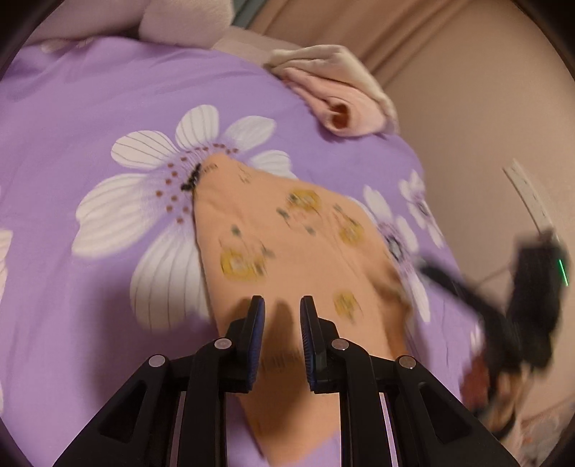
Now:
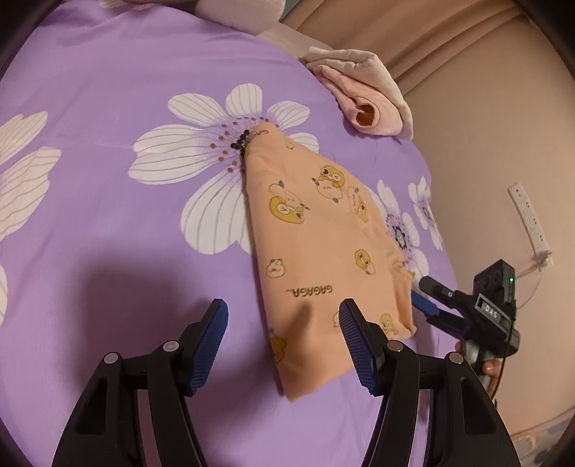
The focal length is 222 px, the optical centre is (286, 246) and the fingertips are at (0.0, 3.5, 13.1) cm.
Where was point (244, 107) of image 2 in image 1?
[197, 134]
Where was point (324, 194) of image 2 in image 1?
[294, 227]
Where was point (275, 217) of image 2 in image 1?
[228, 277]
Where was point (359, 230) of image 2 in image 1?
[340, 261]
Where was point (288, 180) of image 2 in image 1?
[245, 223]
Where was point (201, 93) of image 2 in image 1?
[147, 128]
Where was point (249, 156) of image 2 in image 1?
[197, 202]
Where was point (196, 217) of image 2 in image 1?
[145, 289]
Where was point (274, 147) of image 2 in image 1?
[224, 185]
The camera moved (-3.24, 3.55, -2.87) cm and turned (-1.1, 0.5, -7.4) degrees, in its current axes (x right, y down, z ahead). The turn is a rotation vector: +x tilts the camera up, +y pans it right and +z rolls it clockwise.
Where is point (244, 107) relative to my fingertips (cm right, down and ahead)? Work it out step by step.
In image 1: (197, 134)
Lens distortion: too large to triangulate
Depth by eye ~ 24.1 cm
Right of the camera ~ -5.4 cm
Down from the camera ~ -18.0 cm
Offset = (right, down, depth) - fingertips = (-5.4, -18.0, 24.1) - (0.0, 3.5, 13.1) = (-5.4, -21.5, 11.0) cm
Between the fingers? no
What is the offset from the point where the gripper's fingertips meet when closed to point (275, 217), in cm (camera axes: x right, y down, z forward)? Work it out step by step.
In image 1: (228, 277)
Lens distortion: small
With the camera's turn undone = (228, 277) rotated by (1.1, -0.5, 7.4) degrees = (223, 265)
Disparity in x = 223 - 275 = -52 px
Pixels from centre = 223 - 286 = -63 px
Depth = (focal length * move right - pixels from centre * move ahead) / disparity = (222 * (-3.24) - (-63) * (-2.87)) / (-52) = (-719.28 - 180.81) / (-52) = -900.09 / (-52) = 17.3 cm
Right of the camera = (x - centre x) * depth / focal length = (275 - 286) * 17.3 / 222 = -0.9 cm
Down from the camera = (y - centre y) * depth / focal length = (217 - 246) * 17.3 / 222 = -2.3 cm
Offset = (right, down, depth) - fingertips = (-0.9, -2.3, 17.3) - (0.0, 3.5, 13.1) = (-0.9, -5.8, 4.2) cm
Between the fingers? no
